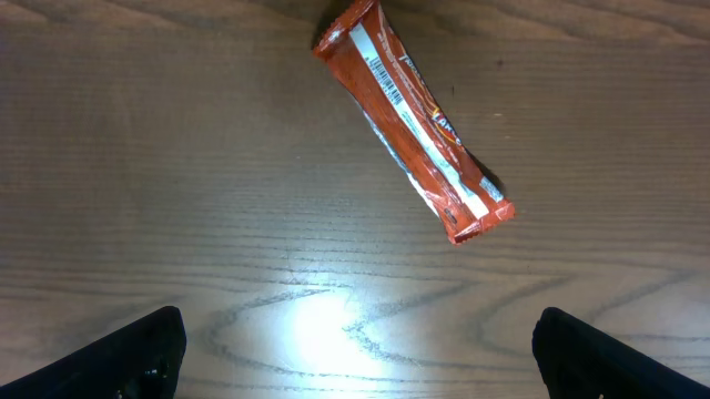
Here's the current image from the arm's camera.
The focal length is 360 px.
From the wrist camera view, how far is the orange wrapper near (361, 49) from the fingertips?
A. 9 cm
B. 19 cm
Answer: B.
